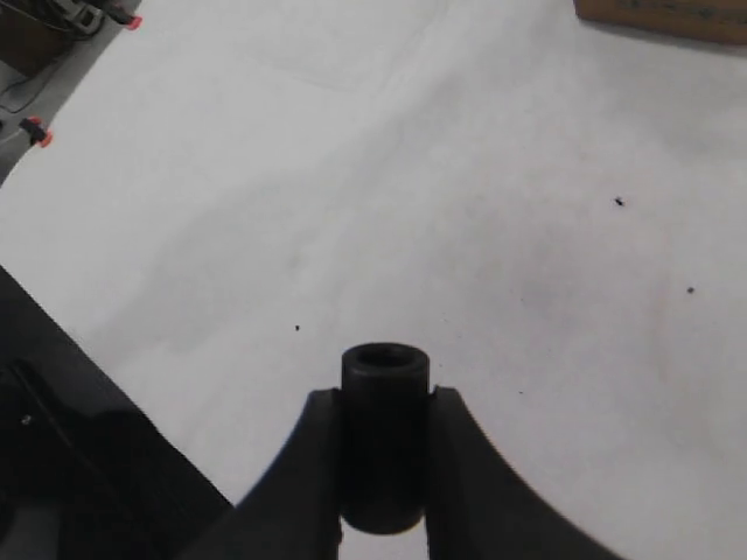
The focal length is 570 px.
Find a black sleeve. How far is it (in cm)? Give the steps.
Position in the image: (384, 443)
Opposite edges: (384, 343), (384, 533)
Size in pixels = 533 - 343 = 190 px
Actual size ≈ 3.6 cm
Distance = focal length × actual size / size in pixels = 570 × 3.6 / 190 = 10.8 cm
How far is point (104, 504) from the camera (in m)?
0.409
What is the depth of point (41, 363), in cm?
51.5
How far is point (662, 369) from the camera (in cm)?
30.9
